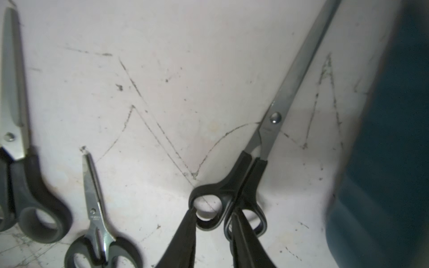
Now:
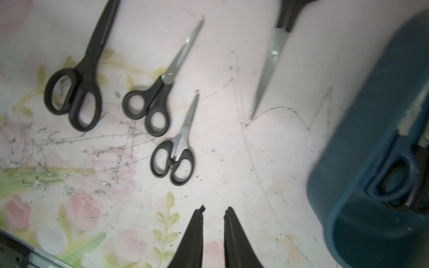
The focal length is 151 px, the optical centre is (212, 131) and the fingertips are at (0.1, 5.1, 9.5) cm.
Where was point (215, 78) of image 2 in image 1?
[102, 116]
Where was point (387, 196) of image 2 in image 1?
out of view
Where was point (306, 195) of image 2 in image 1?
[327, 242]
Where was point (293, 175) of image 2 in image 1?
[299, 222]
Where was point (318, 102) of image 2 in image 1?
[311, 93]
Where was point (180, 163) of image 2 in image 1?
[116, 261]
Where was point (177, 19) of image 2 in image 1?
out of view
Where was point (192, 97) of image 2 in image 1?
[82, 162]
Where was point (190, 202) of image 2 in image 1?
out of view
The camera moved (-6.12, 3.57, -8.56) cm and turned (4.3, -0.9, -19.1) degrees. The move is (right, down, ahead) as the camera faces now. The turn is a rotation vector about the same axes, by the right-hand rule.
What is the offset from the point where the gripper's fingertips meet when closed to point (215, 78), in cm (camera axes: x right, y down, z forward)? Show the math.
In image 1: (102, 116)
Lens distortion: small
Without the rotation = (102, 116) rotated by (-4.3, 0.9, 19.1) degrees = (116, 93)
Disparity in x = 116 - 215 = -99 px
Pixels from centre = 116 - 212 = -96 px
Depth = (focal length * move right - pixels from centre * move ahead) / disparity = (151 * (-6.12) - (-96) * (-8.56)) / (-99) = (-924.12 - 821.76) / (-99) = -1745.88 / (-99) = 17.6 cm
Right of the camera ~ 0.4 cm
Down from the camera ~ -5.8 cm
Offset = (right, down, depth) - fingertips = (0.4, -5.8, 17.6) - (0.1, 5.1, 9.5) = (0.3, -10.9, 8.1) cm
Between the fingers? no
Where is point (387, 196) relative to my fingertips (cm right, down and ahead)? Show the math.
In image 1: out of view, so can't triangulate
Estimated depth ~ 17.3 cm
Right of the camera ~ 20.2 cm
Down from the camera ~ 7.0 cm
Offset = (right, down, depth) - fingertips = (20.2, 7.0, 17.3) - (0.1, 5.1, 9.5) = (20.1, 1.9, 7.8) cm
Between the fingers? no
